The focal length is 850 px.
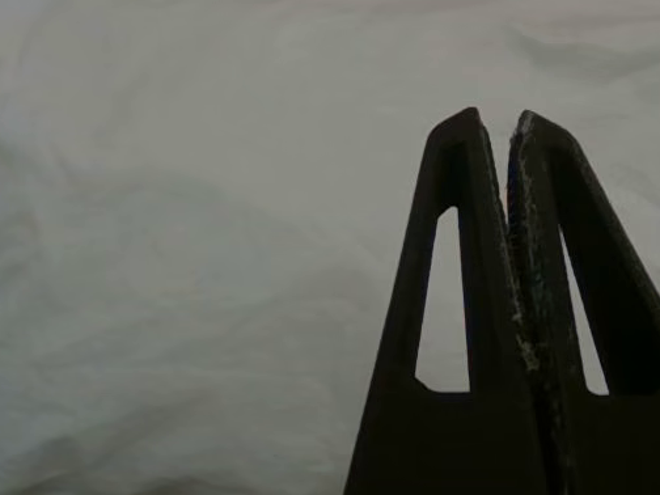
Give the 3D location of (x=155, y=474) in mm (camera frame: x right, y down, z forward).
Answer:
(-66, 88, 352)

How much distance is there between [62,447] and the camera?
1.169 ft

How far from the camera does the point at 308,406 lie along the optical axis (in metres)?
0.328

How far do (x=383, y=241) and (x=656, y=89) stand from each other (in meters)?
0.131

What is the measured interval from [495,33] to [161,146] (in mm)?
149

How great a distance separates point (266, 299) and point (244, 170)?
0.053 metres

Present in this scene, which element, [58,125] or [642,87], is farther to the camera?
[58,125]

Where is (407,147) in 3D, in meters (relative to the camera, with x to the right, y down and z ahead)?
(0.031, -0.039, 0.328)

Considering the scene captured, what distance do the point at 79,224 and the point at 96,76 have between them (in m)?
0.072

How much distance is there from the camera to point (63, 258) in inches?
14.01

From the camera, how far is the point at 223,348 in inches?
13.02

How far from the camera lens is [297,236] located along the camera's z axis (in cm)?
32.5

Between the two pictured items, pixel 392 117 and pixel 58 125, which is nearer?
pixel 392 117

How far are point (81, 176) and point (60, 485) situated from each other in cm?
12.5

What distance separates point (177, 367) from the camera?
336 millimetres

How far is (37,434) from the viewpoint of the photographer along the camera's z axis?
1.171 feet

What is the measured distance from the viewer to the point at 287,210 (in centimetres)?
33.0

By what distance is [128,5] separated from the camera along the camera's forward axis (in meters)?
0.406

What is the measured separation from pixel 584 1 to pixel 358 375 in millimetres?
193

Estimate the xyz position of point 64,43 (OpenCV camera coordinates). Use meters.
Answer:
(-0.120, -0.094, 0.399)
